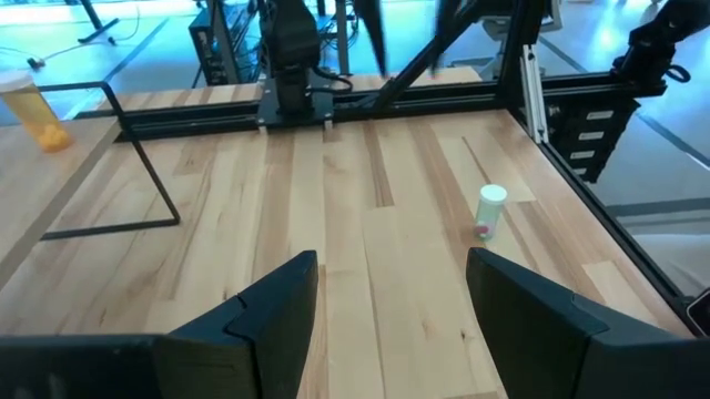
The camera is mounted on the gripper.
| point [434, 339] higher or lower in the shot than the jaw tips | Lower |
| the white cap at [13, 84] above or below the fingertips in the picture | Above |
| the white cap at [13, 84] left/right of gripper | Left |
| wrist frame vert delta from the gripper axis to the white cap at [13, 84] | Up 47 mm |
